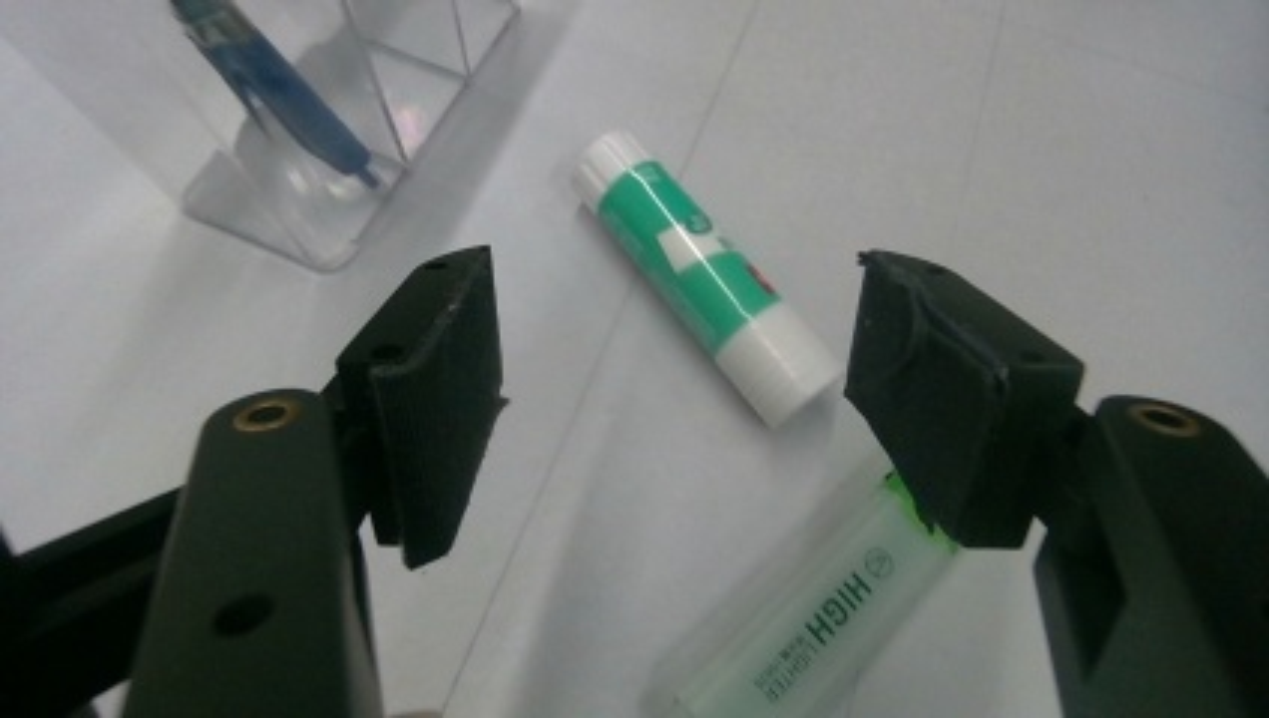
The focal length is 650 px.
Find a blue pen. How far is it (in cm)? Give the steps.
Pixel: (261, 79)
Edges: (251, 114), (298, 72)
Apparent size = sqrt((298 - 251)^2 + (114 - 72)^2) = 63 px
Physical size: about 1.4 cm
Depth = focal length * physical size / apparent size = 650 * 1.4 / 63 = 14.4 cm
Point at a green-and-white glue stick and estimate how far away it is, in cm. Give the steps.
Pixel: (776, 363)
Edges: (593, 148), (807, 398)
Apparent size = sqrt((807 - 593)^2 + (398 - 148)^2) = 329 px
Physical size: about 9.3 cm
Depth = focal length * physical size / apparent size = 650 * 9.3 / 329 = 18.4 cm
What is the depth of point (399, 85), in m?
0.208
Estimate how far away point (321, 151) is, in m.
0.171
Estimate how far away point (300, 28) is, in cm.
14.2
